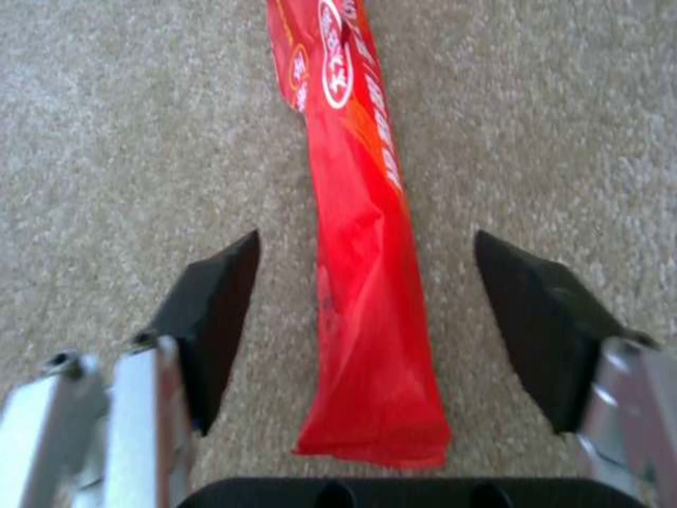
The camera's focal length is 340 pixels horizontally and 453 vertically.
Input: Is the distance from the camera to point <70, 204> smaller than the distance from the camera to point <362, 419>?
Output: nope
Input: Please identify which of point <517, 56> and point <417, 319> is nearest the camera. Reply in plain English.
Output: Point <417, 319>, I think.
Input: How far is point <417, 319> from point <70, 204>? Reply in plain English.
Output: It's about 0.185 m.
